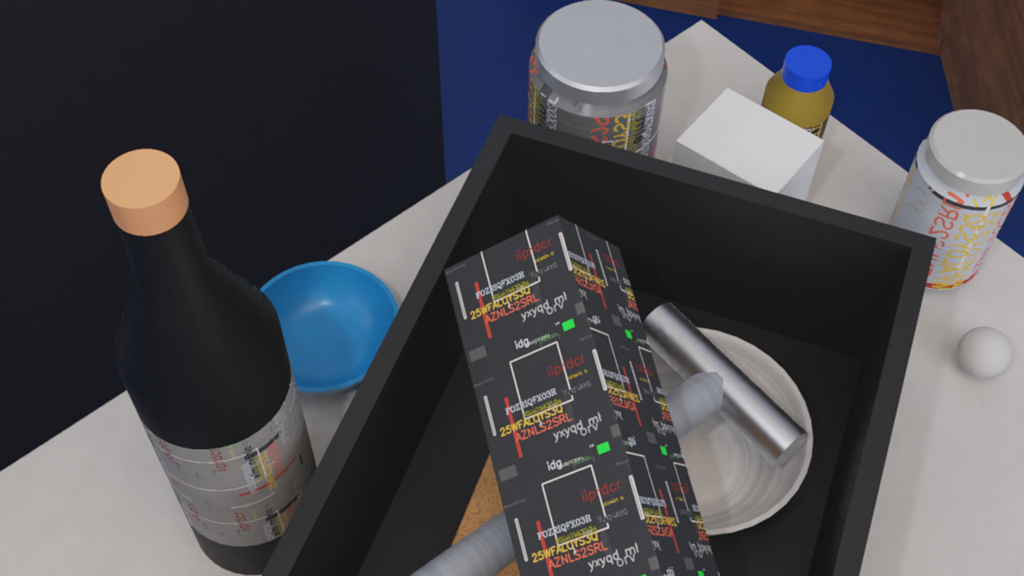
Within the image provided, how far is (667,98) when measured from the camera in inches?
36.61

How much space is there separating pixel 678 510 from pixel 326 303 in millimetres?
310

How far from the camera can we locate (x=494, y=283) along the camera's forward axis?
623mm

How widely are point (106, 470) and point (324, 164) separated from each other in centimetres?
66.9

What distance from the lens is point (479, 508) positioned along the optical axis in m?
0.66

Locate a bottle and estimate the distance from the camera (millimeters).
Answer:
(206, 372), 555 millimeters

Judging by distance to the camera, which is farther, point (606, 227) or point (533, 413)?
point (606, 227)

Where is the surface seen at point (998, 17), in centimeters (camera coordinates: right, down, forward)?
(65.1, -36.3, 170.3)

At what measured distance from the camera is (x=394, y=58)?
1.34 m

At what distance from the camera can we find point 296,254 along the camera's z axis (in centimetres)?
144.9

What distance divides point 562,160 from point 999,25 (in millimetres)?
1164

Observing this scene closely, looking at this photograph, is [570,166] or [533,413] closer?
[533,413]

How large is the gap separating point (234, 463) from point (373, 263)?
0.843 ft

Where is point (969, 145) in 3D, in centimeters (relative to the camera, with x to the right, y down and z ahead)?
(27.2, -8.5, 75.7)

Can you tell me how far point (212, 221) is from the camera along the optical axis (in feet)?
4.29

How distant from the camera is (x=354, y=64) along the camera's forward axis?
1.30 metres

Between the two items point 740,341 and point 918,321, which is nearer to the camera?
point 740,341

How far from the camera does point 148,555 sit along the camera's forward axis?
72.2 centimetres
